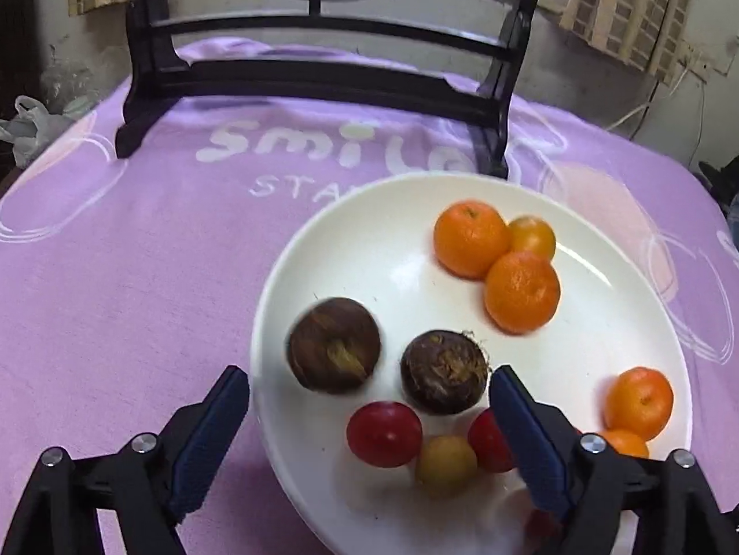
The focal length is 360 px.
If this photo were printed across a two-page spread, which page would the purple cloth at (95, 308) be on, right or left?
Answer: left
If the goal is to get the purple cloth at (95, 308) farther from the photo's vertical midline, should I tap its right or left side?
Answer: right
